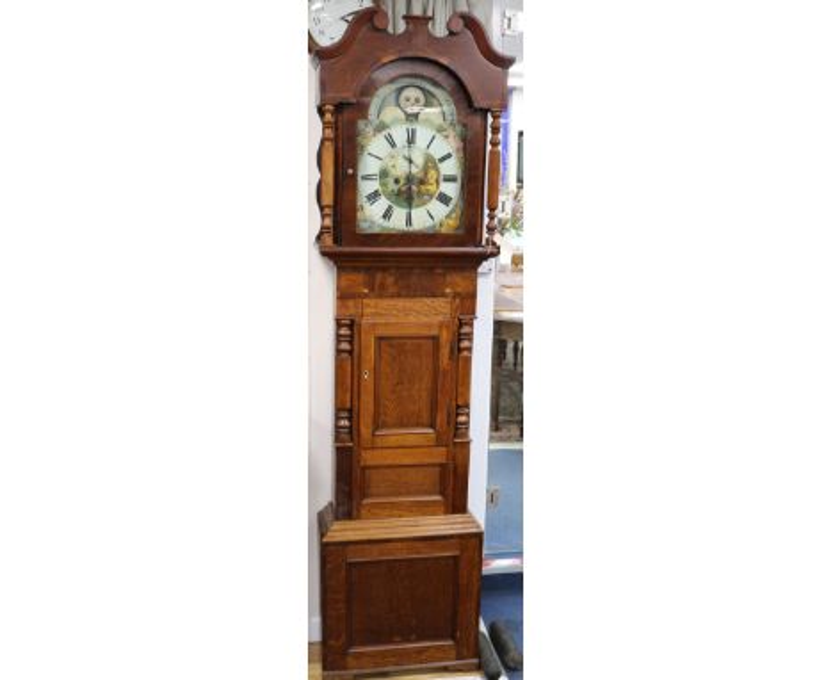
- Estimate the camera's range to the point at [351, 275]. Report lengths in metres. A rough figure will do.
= 3.57
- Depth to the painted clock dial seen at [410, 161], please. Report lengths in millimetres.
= 3474
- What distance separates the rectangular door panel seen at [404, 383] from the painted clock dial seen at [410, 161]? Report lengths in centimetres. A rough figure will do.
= 76
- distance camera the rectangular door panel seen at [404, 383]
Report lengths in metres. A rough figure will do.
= 3.65
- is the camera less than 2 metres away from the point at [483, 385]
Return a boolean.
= False
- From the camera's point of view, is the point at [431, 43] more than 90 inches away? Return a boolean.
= True
